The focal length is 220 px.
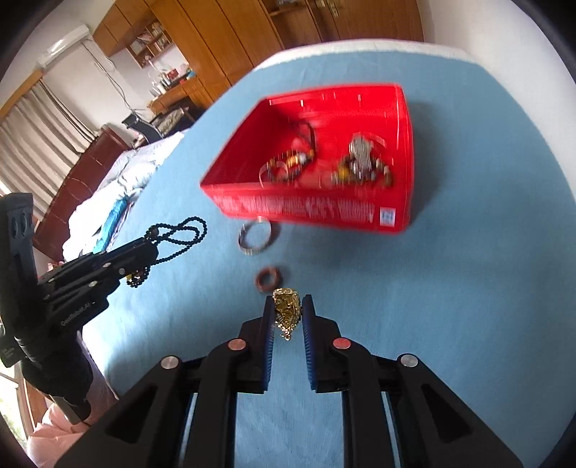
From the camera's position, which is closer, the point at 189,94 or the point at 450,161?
the point at 450,161

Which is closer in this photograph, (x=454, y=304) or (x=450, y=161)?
(x=454, y=304)

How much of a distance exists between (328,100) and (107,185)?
153.5 centimetres

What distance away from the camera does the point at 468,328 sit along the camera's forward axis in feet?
0.461

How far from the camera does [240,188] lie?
234 mm

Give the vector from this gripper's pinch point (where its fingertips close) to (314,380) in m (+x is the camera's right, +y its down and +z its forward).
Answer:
(0.008, 0.009, -0.064)

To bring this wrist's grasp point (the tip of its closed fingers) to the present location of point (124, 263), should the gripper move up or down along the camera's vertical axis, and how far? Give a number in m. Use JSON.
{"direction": "up", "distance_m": 0.023}

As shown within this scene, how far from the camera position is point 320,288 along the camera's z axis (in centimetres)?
21.5

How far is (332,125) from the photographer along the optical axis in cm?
33.6

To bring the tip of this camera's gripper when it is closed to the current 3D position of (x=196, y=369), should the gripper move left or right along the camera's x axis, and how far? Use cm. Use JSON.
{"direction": "left", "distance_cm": 3.5}

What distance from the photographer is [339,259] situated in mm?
222

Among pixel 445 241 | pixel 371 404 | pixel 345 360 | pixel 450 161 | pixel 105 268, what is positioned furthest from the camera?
pixel 450 161

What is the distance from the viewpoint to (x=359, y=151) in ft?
0.847

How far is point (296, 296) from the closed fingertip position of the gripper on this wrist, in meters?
0.012

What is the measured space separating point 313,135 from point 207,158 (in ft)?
0.771

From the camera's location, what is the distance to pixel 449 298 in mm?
161

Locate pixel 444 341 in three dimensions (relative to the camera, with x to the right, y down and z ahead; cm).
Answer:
(13.8, 8.5, 14.6)

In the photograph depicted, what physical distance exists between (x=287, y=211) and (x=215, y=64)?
8.172 feet

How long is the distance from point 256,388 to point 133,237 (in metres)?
0.480

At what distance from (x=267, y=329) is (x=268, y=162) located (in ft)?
0.991

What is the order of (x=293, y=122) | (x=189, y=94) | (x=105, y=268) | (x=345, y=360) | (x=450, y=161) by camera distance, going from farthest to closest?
1. (x=189, y=94)
2. (x=293, y=122)
3. (x=450, y=161)
4. (x=105, y=268)
5. (x=345, y=360)

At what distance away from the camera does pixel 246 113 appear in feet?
1.582

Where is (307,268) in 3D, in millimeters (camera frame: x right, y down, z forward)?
(20, 24, 230)

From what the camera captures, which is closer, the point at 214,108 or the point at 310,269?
the point at 310,269

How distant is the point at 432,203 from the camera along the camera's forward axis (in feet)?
0.688

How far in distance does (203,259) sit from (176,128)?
231.7 centimetres

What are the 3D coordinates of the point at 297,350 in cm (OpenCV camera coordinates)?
(0.9, 9.8, 19.2)
